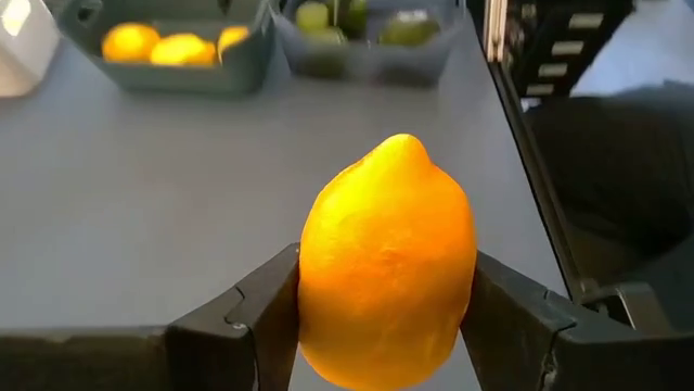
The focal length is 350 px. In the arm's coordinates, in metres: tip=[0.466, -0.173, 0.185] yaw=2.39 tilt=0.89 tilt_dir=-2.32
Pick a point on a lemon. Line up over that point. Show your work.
Lemon: at (387, 266)
Spot straight below the gripper: (382, 260)
Gap right in the picture ≈ -0.001 m
Gap up in the picture ≈ -0.012 m
Picture right, in the arm's axes = (cos(yaw), sin(yaw)) = (cos(2.39), sin(2.39)) = (-0.731, 0.683)
Picture up, in the arm's axes = (-sin(yaw), cos(yaw)) = (-0.683, -0.731)
Move = gap right × picture right + gap up × picture up = -0.001 × (-0.731, 0.683) + (-0.012) × (-0.683, -0.731) = (0.009, 0.008) m
Target = tip + move = (0.466, -0.173) + (0.009, 0.008) = (0.475, -0.165) m
Length of the move = √(0.009² + 0.008²) = 0.012 m
Lined up before the move (within 0.02 m)? 0.012 < 0.02, so yes
